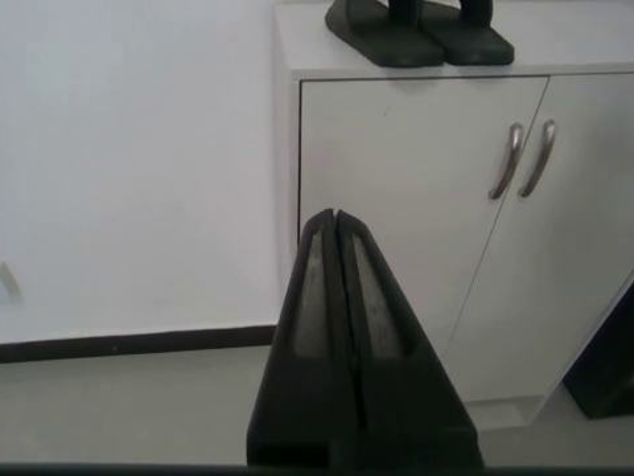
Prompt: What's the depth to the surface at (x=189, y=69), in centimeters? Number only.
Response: 55.5

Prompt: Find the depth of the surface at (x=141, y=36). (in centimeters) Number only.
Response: 52.3

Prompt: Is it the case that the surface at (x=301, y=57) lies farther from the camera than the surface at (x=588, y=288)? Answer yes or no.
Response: no

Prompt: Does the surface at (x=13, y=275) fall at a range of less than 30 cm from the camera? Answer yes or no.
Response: no

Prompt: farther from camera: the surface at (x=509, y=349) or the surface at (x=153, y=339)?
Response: surface at (x=153, y=339)

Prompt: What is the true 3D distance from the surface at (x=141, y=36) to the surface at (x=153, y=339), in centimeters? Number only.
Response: 56.3

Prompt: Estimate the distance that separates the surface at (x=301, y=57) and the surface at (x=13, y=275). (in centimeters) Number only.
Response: 65.1

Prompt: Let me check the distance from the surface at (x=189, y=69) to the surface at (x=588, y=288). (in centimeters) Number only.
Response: 58.7

